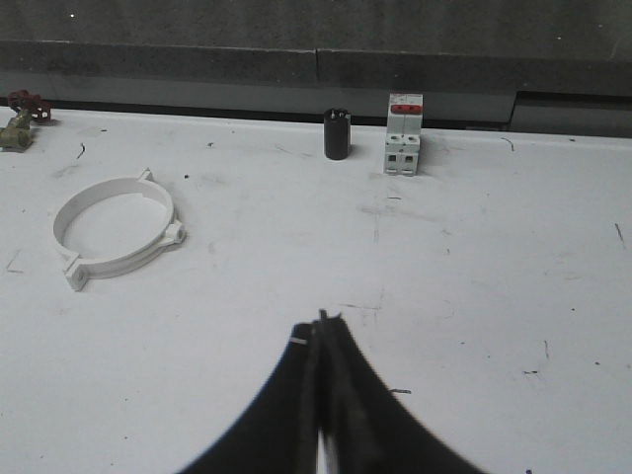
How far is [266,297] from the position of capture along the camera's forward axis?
1.380 ft

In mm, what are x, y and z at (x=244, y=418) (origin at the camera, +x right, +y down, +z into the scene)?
(-11, 30, 75)

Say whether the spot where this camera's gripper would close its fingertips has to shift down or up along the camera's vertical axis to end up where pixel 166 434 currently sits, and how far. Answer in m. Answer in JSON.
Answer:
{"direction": "down", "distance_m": 0.112}

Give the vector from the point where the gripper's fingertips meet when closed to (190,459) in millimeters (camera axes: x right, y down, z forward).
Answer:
(-85, 123, 209)

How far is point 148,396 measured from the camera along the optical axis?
359 mm

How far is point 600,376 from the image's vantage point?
355 mm

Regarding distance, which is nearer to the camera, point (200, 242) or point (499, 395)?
point (499, 395)

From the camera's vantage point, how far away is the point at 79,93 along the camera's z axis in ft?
2.14

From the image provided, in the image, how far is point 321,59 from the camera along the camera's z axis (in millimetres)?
549

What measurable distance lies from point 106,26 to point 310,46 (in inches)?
10.78

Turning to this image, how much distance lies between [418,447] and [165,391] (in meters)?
0.33

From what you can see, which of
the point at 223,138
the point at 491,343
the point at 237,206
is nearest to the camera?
the point at 491,343

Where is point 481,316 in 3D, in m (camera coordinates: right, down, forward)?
(0.136, 0.074, 0.396)

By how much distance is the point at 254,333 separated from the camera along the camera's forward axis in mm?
394

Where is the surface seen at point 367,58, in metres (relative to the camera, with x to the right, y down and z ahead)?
(0.061, -0.184, 0.539)

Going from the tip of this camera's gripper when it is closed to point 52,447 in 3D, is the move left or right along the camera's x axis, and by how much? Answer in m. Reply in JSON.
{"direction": "left", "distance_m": 0.180}

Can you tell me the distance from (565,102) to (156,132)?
1.591 feet

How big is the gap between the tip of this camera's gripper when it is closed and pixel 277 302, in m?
0.30

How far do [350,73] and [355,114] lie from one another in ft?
0.21

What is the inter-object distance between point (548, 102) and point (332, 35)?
0.846 feet

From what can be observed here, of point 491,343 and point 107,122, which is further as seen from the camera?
point 107,122

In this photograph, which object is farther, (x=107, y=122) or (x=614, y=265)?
(x=107, y=122)

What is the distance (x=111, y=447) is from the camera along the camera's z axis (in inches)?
13.09

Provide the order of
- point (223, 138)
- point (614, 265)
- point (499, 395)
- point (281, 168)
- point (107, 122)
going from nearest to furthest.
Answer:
point (499, 395) < point (614, 265) < point (281, 168) < point (223, 138) < point (107, 122)

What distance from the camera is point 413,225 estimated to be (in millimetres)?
475

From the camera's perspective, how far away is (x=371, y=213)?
491mm

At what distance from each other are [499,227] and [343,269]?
158 mm
